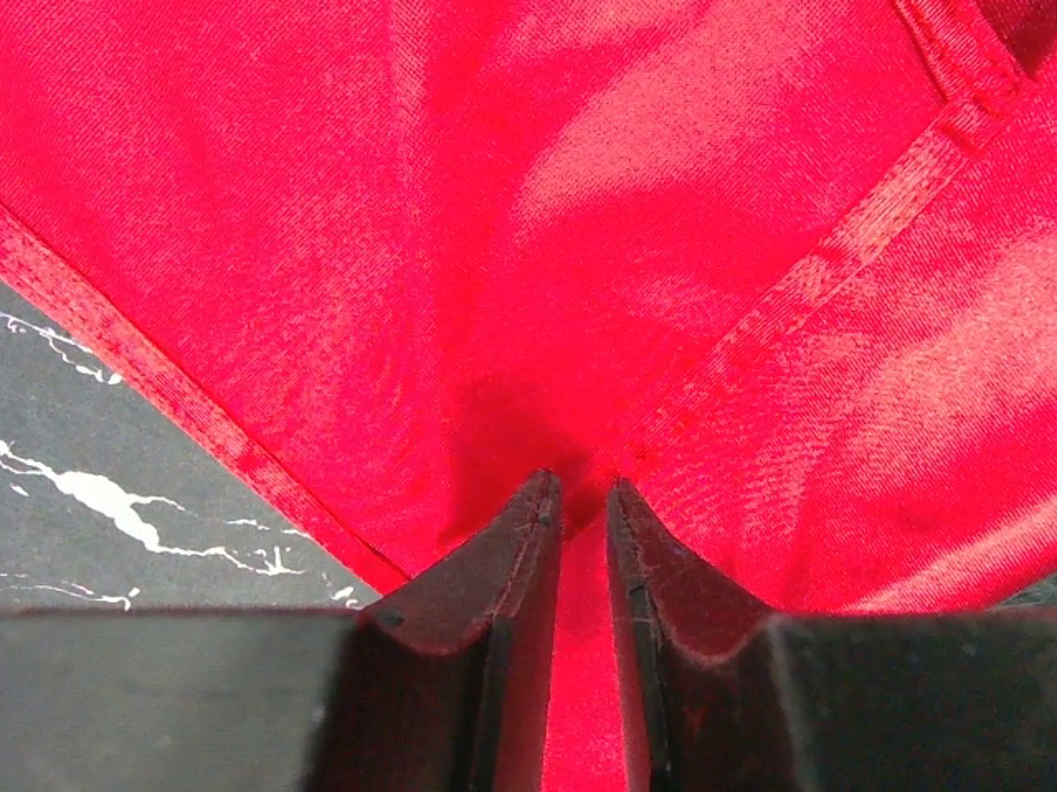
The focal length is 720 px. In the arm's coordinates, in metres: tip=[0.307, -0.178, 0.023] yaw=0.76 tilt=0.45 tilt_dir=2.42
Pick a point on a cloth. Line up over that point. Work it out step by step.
Cloth: pixel (669, 243)
Spot straight below the gripper: (582, 469)
Offset right in the picture ≈ 0.016 m
Offset up in the picture ≈ 0.049 m
Picture right, in the arm's axes = (cos(yaw), sin(yaw)) = (cos(0.76), sin(0.76)) = (0.725, 0.689)
Picture up, in the arm's axes = (-sin(yaw), cos(yaw)) = (-0.689, 0.725)
Move = offset right × picture right + offset up × picture up = 0.016 × (0.725, 0.689) + 0.049 × (-0.689, 0.725) = (-0.022, 0.047) m
Goal = tip + move = (0.307, -0.178) + (-0.022, 0.047) = (0.285, -0.131) m
Distance to move = √((-0.022)² + 0.047²) = 0.052 m
Lined up to begin with (within 0.02 m)? 0.052 ≥ 0.02, so no
